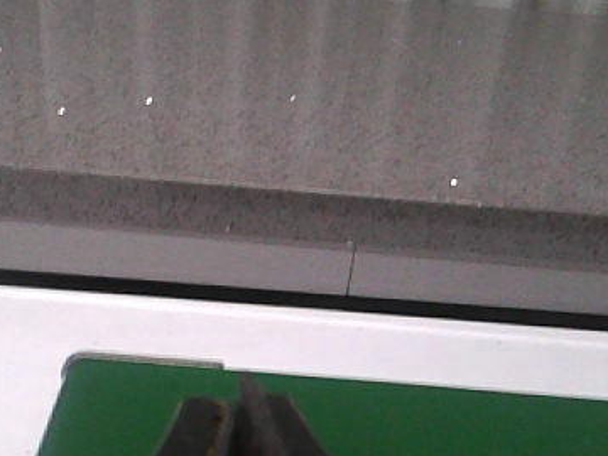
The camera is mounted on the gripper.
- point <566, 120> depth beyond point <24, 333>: 195 mm
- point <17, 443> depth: 442 mm
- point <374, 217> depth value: 564 mm
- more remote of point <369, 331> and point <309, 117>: point <309, 117>
